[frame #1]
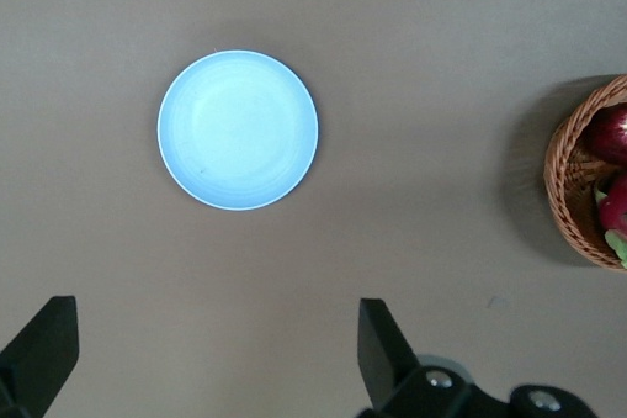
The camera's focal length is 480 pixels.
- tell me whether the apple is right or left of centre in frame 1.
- right
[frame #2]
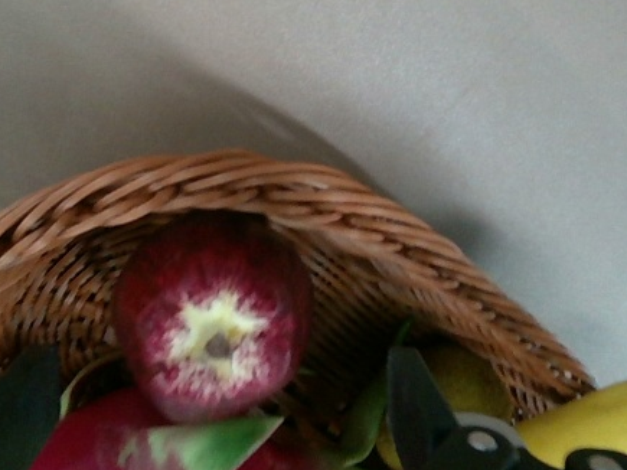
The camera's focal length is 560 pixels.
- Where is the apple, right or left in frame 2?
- left
